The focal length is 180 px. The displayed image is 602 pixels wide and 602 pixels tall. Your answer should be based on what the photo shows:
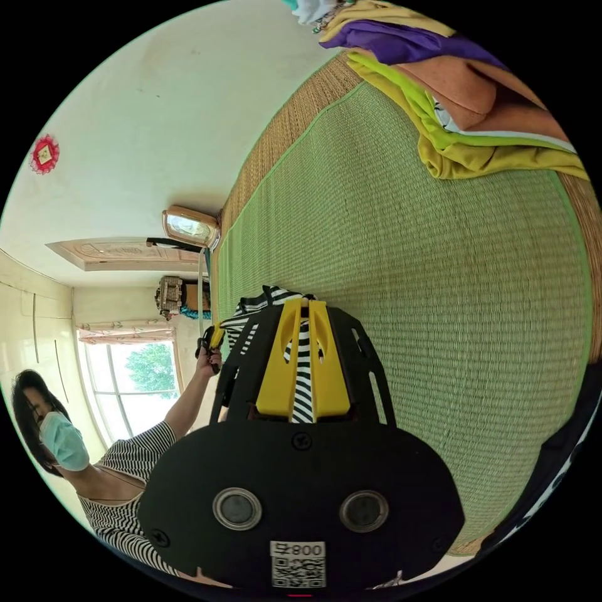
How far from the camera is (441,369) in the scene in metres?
0.118

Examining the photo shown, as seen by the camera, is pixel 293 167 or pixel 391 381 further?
pixel 293 167

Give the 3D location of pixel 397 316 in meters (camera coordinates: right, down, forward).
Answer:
(0.091, 0.009, 0.155)

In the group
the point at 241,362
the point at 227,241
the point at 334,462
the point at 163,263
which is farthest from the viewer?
the point at 163,263

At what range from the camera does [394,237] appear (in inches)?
6.04

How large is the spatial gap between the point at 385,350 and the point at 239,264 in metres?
0.541

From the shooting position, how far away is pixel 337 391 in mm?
66

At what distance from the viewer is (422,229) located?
13.0cm

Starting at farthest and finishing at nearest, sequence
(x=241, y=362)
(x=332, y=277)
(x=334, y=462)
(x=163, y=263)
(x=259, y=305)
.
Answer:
1. (x=163, y=263)
2. (x=259, y=305)
3. (x=332, y=277)
4. (x=241, y=362)
5. (x=334, y=462)

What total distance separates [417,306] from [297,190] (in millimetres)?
284

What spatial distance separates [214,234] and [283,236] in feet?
2.714

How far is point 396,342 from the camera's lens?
0.511 ft

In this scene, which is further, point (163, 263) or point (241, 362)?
point (163, 263)

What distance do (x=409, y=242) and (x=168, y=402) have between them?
4.005 meters

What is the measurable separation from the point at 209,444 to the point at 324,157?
1.117 feet

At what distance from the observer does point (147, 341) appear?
220.2cm

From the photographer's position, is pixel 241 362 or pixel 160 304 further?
pixel 160 304

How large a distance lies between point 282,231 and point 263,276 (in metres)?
0.122

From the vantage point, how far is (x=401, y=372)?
14.9 cm

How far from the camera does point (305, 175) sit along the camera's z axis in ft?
0.870

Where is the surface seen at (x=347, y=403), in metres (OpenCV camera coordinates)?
(0.017, 0.037, 0.061)

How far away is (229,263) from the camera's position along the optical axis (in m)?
0.690

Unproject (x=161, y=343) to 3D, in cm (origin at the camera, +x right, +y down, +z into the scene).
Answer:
(-248.2, 64.2, 245.1)
